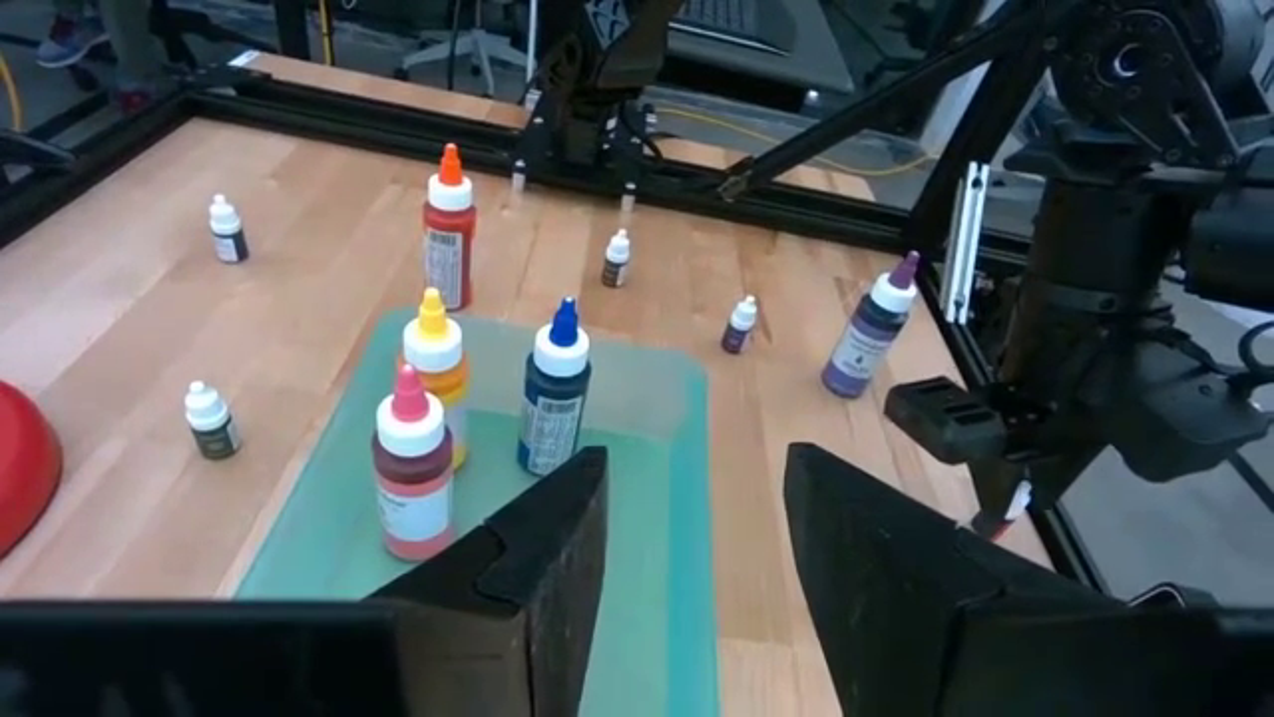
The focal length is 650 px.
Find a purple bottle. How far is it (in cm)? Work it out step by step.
Position in the image: (872, 341)
Opposite edges: (834, 394), (917, 253)
Span in pixels = sqrt((917 - 834)^2 + (394 - 253)^2) = 164 px
True span: about 11.8 cm
Distance from the camera = focal length * true span / span in pixels = 650 * 11.8 / 164 = 46.8 cm
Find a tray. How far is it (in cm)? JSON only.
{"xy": [695, 538], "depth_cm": 36.6}
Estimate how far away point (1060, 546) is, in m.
0.422
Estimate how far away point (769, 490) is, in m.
0.409
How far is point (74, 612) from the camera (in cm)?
3.4
